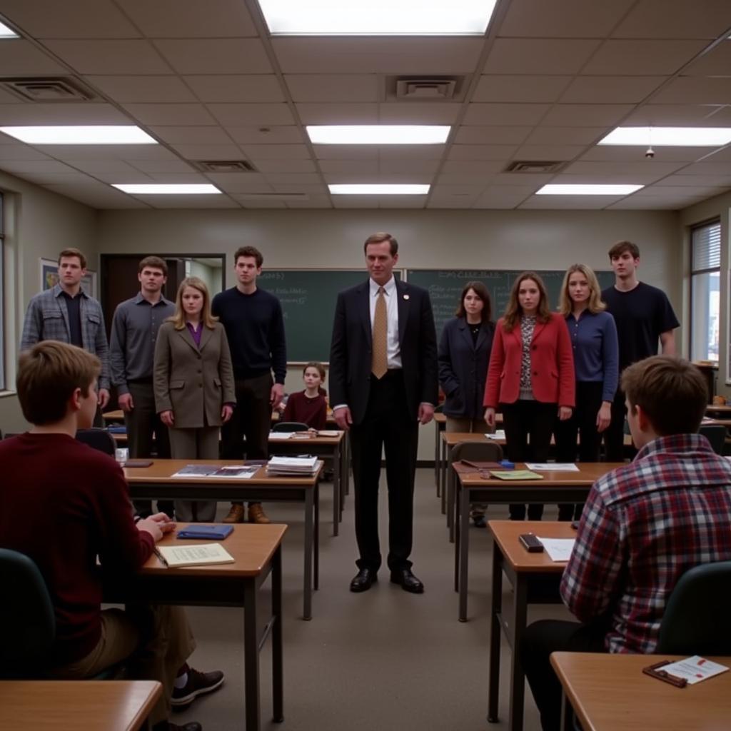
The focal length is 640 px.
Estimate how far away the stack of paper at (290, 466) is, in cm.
286.1
